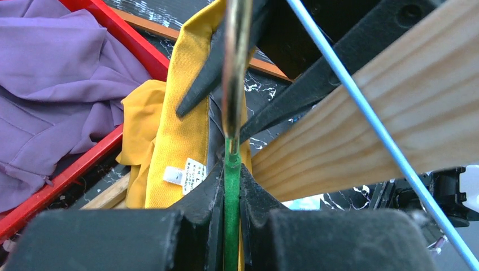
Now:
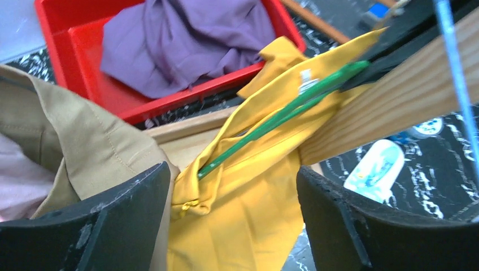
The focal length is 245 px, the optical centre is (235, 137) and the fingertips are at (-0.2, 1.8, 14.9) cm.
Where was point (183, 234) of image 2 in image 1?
out of view
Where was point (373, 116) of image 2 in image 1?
[290, 177]
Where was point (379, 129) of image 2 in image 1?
[299, 190]
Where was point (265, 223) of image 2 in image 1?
out of view
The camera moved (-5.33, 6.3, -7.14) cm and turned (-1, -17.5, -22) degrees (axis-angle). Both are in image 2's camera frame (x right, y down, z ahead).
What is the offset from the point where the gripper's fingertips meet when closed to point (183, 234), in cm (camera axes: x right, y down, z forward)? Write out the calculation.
Same point in image 1: out of view, so can't triangulate
Estimated depth ≈ 27.9 cm
Right of the camera = (x − centre x) × depth / focal length = (183 − 235) × 27.9 / 245 = -5.9 cm
Down from the camera = (y − centre y) × depth / focal length = (234 − 137) × 27.9 / 245 = 11.0 cm
From the fingertips = (right, down, depth) − fingertips = (-5.9, 11.0, 27.9) − (-0.2, 1.8, 14.9) = (-5.7, 9.2, 13.0) cm
Between the fingers? no
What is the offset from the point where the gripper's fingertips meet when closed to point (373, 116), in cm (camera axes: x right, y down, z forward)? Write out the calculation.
Same point in image 1: (290, 177)
Lens distortion: small
Without the rotation = (290, 177) rotated by (1, 17.5, 22) degrees = (353, 212)
Shift in y = 212 − 116 = 96 px
Pixels from centre = 212 − 137 = 75 px
Depth = (focal length × move down − pixels from centre × move ahead) / shift = (245 × 6.3 − 75 × (-7.14)) / 96 = (1543.5 − (-535.5)) / 96 = 2079 / 96 = 21.7 cm
Right of the camera ≈ 12.4 cm
Down from the camera ≈ -1.9 cm
From the fingertips = (right, down, depth) − fingertips = (12.4, -1.9, 21.7) − (-0.2, 1.8, 14.9) = (12.6, -3.7, 6.8) cm
Between the fingers? no
